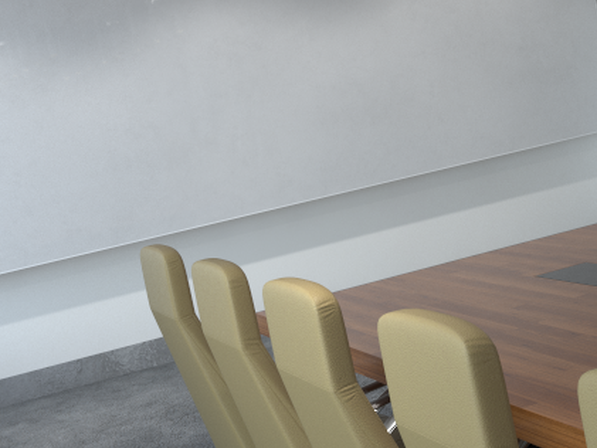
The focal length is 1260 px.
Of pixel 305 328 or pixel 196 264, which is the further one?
pixel 196 264

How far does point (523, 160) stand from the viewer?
35.0 feet

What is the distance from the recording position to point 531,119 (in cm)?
1042

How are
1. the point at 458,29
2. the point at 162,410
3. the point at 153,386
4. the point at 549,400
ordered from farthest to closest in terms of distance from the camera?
the point at 458,29, the point at 153,386, the point at 162,410, the point at 549,400

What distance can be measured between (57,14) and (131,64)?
66cm

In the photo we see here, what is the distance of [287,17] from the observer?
967 cm

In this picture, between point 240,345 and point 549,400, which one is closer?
point 549,400

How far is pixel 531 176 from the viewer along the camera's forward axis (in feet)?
35.0

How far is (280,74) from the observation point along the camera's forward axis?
31.7 ft

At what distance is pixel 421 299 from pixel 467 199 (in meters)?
5.12

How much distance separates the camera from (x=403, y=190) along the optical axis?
33.8ft

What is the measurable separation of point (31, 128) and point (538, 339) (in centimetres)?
550

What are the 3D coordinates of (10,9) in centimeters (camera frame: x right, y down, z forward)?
(-209, -155, 894)

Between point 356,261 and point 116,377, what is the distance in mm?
2130

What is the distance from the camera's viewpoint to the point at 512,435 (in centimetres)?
249

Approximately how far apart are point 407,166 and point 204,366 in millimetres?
5575

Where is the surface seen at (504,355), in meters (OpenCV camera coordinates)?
(0.68, 0.43, 4.28)

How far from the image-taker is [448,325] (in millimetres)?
2530

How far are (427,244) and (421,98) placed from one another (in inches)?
47.6

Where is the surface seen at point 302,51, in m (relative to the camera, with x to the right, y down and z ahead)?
(0.03, -1.34, 9.72)

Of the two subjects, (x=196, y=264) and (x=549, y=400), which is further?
(x=196, y=264)

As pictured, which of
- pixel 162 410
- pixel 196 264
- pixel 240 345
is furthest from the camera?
pixel 162 410

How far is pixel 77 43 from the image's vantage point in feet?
29.9
